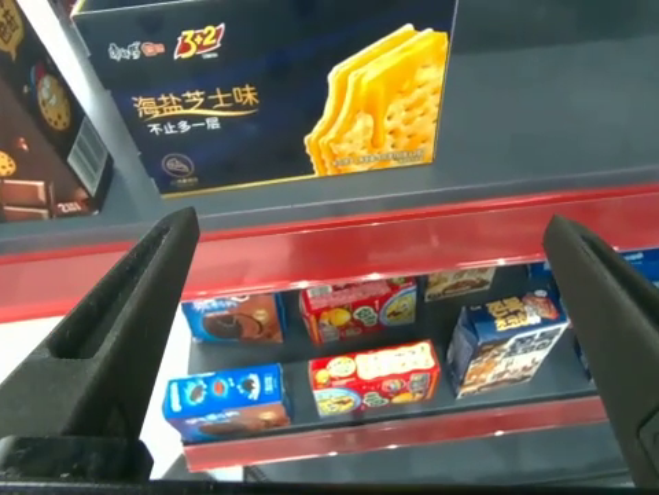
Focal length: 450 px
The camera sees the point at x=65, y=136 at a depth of 22 centimetres.
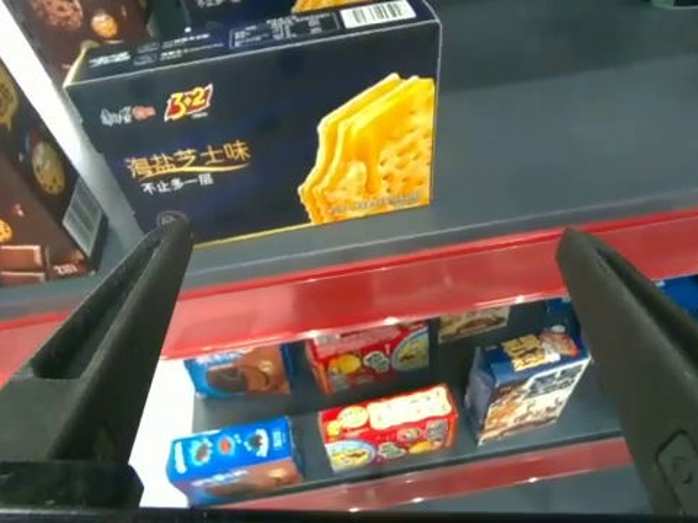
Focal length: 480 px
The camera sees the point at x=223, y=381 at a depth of 58 centimetres.
